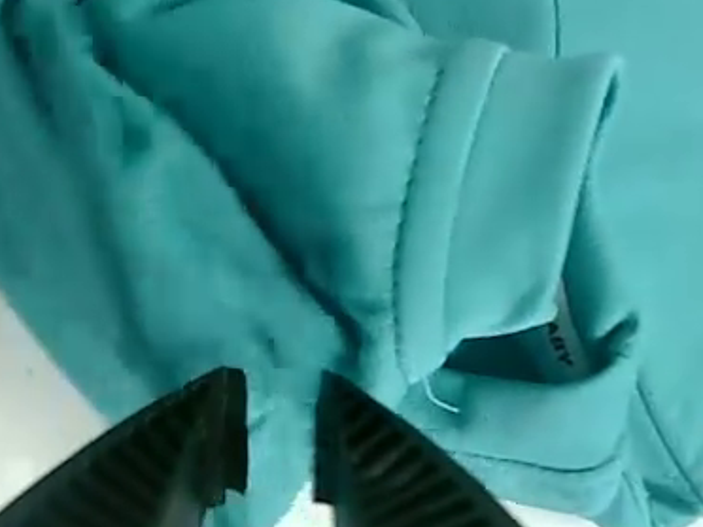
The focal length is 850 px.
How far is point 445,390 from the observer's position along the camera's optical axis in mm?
169

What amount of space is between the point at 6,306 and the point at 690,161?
0.493ft

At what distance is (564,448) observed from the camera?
0.18 meters

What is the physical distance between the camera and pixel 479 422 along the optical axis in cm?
16.9

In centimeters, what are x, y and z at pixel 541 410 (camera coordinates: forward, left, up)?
(17.2, -3.8, -2.9)

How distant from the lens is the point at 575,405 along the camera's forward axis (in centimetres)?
17.3

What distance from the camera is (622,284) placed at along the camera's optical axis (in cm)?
18.9

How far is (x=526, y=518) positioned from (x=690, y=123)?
0.10 meters

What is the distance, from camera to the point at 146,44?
15.9 centimetres

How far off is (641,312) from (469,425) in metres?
0.05

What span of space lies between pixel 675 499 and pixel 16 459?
143 millimetres

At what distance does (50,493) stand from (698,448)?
0.486ft

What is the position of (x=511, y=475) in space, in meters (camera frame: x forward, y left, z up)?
(0.177, -0.033, -0.044)

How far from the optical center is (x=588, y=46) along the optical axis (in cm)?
19.1

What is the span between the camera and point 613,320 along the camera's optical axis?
184mm

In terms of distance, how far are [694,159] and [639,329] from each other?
0.04 meters

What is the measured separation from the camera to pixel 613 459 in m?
0.18

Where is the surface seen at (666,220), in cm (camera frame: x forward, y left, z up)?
(19.5, -6.9, 1.0)
